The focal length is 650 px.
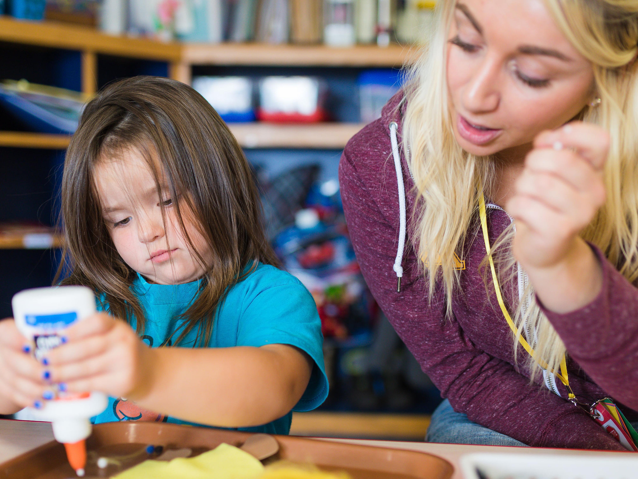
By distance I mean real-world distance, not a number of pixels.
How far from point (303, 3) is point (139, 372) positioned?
2120mm

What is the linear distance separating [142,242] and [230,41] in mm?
1780

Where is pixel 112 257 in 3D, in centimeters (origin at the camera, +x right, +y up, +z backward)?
(-34, -3, -106)

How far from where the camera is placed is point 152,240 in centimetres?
91

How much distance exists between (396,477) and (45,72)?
7.56 ft

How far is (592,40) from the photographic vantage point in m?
0.69

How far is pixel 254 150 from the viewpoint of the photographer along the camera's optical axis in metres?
2.77

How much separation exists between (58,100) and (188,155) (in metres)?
1.40

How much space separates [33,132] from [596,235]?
200 cm

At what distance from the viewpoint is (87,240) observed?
101 centimetres

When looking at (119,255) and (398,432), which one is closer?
(119,255)

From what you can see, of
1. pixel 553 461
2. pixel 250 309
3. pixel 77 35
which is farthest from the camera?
pixel 77 35

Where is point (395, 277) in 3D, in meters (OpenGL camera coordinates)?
(0.12, -0.06, -1.05)

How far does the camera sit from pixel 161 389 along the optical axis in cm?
62

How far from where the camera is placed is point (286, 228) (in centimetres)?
252

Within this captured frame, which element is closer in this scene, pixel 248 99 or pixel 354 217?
pixel 354 217

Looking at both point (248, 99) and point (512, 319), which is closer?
point (512, 319)

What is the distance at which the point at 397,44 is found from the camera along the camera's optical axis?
2497mm

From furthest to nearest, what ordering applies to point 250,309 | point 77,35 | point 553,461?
point 77,35 > point 250,309 > point 553,461

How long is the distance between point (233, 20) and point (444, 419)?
6.21ft

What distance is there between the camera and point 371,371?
8.51 ft

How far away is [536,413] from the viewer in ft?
3.14

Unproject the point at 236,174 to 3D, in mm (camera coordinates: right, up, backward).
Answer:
(-129, 101, -1020)
